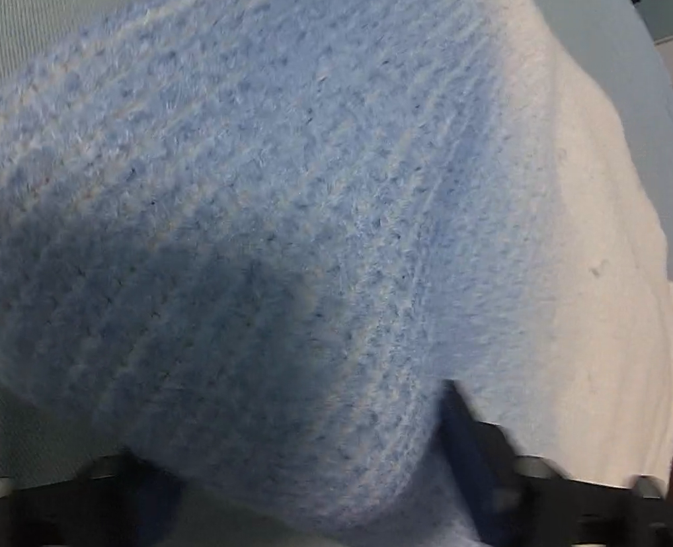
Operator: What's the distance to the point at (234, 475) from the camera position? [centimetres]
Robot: 7.0 cm.
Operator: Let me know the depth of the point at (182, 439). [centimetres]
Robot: 6.6 cm.
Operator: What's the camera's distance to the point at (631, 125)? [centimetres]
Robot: 27.7 cm.
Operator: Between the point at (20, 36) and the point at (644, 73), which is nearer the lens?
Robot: The point at (20, 36).
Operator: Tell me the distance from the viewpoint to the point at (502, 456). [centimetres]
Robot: 7.1 cm.
